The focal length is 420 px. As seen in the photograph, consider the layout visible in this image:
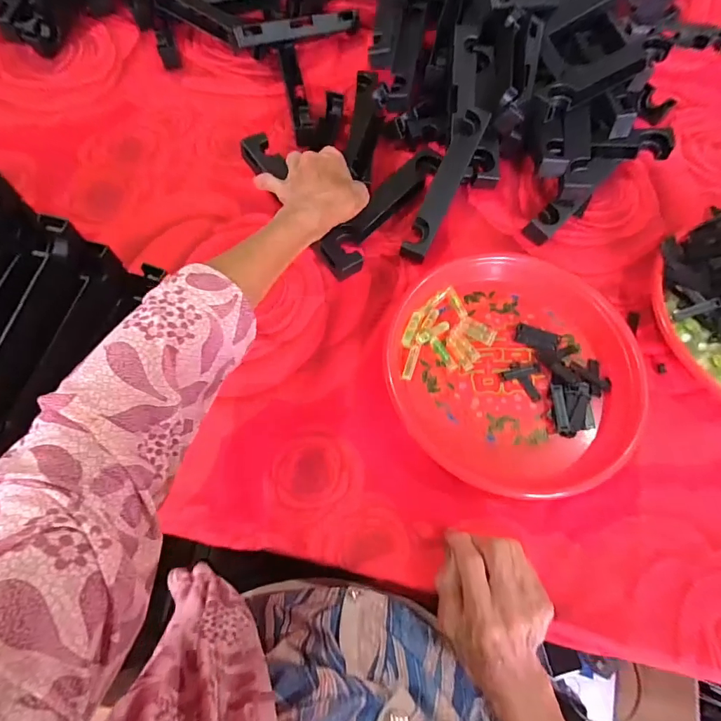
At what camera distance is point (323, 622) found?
342 mm

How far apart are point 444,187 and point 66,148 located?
45.5cm

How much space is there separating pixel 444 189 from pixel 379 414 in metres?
0.270

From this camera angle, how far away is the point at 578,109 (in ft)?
1.661

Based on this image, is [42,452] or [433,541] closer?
[42,452]

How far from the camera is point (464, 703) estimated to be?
1.064 ft

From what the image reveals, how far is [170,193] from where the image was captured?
0.514m

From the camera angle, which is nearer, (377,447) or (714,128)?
(377,447)

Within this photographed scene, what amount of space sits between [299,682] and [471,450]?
8.98 inches

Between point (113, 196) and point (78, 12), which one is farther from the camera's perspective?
point (78, 12)

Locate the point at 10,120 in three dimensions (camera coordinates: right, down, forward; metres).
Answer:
(-0.426, -0.293, 0.514)

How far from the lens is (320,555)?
0.368 m

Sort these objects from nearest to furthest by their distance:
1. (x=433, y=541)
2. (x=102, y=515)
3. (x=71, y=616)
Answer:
(x=71, y=616) < (x=102, y=515) < (x=433, y=541)

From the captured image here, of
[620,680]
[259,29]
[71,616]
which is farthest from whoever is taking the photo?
[620,680]

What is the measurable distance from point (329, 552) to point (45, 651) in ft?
0.806

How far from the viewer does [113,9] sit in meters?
0.621

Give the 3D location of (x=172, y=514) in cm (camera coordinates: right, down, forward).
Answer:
(-16.7, 13.7, 37.5)

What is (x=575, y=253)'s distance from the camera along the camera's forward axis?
0.503 meters

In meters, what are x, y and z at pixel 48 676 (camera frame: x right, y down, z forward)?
(-0.107, 0.109, 0.145)

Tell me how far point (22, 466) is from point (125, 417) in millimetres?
50

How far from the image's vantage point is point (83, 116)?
1.797 ft

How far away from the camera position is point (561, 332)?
46.1 centimetres

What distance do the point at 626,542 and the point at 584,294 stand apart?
0.247 m
